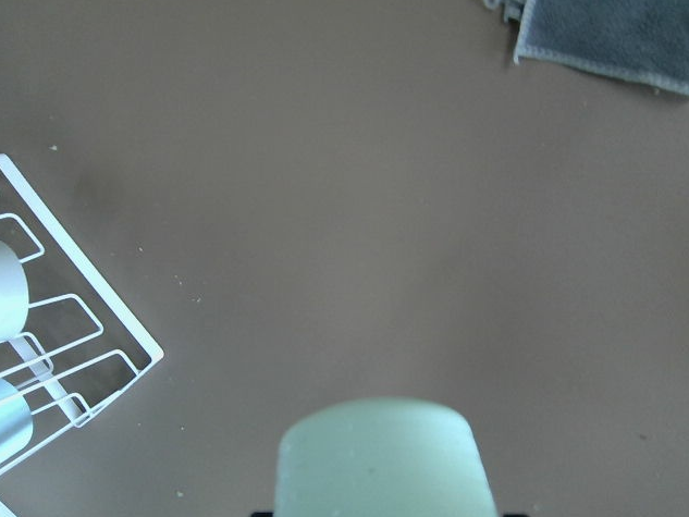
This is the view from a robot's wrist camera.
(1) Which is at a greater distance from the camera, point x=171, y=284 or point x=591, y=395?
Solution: point x=171, y=284
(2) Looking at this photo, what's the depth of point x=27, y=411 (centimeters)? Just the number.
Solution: 44.2
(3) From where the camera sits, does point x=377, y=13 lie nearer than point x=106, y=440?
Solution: Yes.
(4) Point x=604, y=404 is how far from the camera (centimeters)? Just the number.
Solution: 33.7
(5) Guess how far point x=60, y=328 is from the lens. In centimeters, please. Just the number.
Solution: 47.9
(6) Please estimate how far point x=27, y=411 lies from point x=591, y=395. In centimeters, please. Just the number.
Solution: 45.9
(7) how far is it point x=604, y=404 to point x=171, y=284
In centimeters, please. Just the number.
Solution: 34.0
